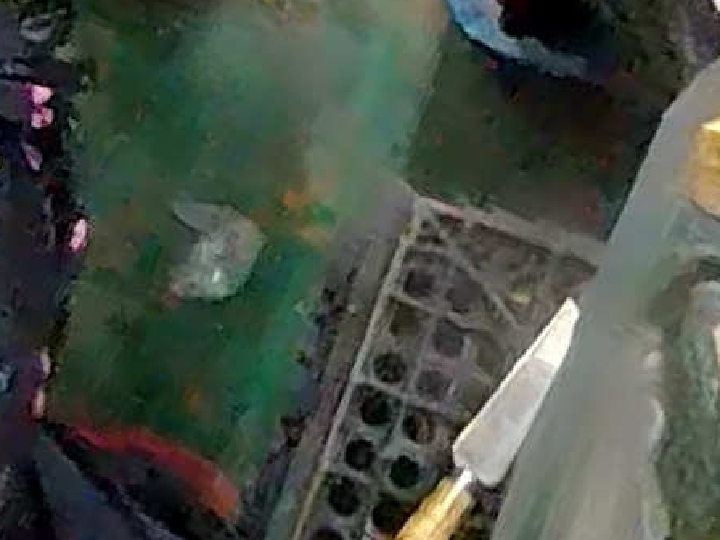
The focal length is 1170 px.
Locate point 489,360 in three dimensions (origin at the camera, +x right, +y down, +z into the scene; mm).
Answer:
(68, 49, 647)

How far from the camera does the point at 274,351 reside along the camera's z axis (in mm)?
843

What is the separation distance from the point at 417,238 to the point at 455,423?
0.335 ft

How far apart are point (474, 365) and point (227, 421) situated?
23.6 cm

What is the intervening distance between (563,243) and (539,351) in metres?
0.062

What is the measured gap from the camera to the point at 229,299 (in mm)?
855

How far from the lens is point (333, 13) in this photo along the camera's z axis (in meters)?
0.906

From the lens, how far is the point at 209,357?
2.741 ft

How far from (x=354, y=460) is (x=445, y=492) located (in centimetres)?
5.1

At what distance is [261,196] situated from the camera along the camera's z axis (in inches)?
34.72

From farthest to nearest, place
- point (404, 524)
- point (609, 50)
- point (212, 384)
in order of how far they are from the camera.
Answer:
point (212, 384)
point (609, 50)
point (404, 524)

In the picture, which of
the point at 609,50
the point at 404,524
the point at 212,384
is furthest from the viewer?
the point at 212,384

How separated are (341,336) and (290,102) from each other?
18.6cm

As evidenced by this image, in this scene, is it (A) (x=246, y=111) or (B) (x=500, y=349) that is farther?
(A) (x=246, y=111)

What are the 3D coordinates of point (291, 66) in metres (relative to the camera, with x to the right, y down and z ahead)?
(-0.052, -0.156, 0.901)

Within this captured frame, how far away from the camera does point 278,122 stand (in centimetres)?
89.3

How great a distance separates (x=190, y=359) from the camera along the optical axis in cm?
83.4

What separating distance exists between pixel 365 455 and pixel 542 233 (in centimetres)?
15.7

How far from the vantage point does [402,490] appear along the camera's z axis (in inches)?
24.82

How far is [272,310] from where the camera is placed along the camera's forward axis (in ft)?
2.808

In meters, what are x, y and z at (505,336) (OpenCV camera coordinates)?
(0.077, 0.036, 0.649)

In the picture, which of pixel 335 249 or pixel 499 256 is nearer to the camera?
pixel 499 256
